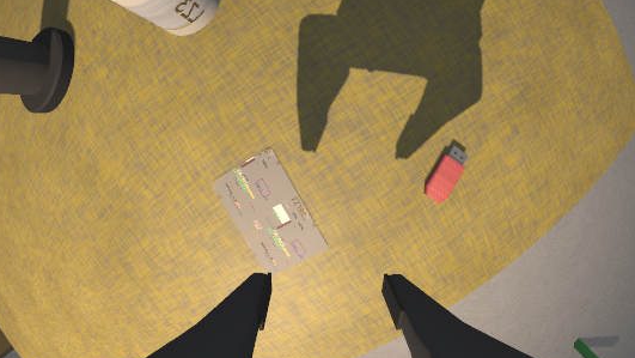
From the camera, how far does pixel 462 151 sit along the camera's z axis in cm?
18.7

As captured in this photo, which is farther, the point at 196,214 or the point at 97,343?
the point at 97,343

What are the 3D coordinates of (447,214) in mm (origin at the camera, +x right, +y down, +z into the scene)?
(101, 27, 202)

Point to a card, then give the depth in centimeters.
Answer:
[269,212], 20.4 centimeters

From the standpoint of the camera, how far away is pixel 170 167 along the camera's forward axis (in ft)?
0.66

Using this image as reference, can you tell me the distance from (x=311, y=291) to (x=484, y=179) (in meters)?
0.16

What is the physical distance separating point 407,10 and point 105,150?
0.27m

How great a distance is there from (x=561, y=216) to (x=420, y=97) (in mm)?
185

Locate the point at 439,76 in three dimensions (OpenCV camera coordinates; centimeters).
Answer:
(8.9, -7.5, 18.5)

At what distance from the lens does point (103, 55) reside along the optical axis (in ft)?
0.61

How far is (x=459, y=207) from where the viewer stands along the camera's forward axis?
7.91 inches

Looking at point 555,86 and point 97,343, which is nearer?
point 555,86

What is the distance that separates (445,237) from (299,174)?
12.4cm

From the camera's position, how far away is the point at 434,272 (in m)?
0.21

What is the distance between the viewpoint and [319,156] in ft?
0.65

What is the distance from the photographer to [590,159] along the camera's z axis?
190mm

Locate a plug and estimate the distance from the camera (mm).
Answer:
(445,175), 187 mm

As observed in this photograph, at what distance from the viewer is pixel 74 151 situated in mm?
202
